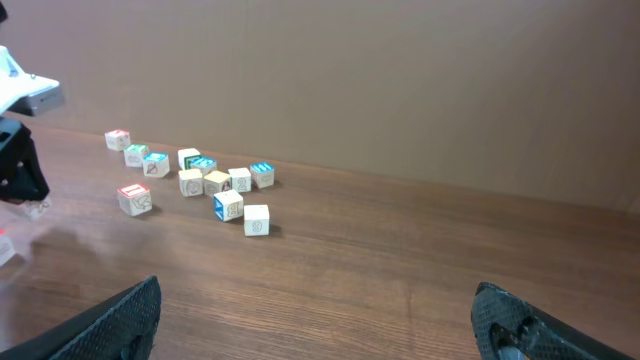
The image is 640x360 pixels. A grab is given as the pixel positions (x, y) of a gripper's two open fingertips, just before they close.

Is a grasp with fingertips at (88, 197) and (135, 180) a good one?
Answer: No

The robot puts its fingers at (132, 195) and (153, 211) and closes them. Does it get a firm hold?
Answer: Yes

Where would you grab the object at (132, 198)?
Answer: [[111, 212], [160, 201]]

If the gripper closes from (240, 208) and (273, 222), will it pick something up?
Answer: No

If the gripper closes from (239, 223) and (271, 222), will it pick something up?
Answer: Yes

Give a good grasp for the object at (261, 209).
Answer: [[237, 226], [274, 224]]

